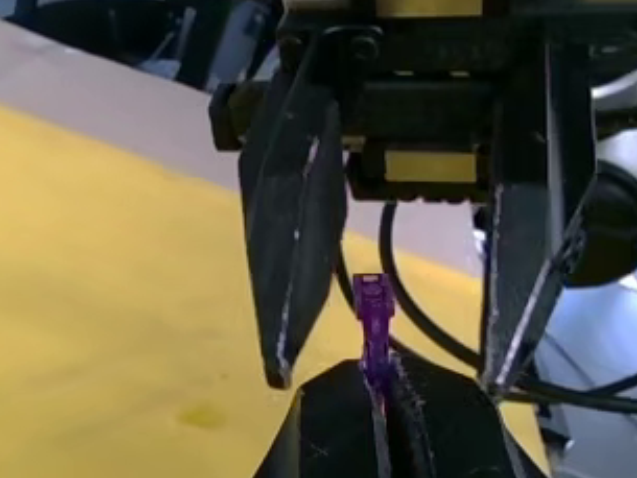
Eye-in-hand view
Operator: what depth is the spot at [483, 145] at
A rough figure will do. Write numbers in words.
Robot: seventeen centimetres
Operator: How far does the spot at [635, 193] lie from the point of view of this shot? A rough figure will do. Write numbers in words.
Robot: thirty-two centimetres
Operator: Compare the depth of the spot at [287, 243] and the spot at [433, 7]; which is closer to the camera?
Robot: the spot at [287, 243]
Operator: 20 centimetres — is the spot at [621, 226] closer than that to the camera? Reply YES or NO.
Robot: NO
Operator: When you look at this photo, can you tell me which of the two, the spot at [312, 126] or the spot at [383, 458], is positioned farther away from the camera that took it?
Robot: the spot at [312, 126]
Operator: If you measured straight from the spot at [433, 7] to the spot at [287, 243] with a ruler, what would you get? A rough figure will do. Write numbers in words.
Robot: six centimetres
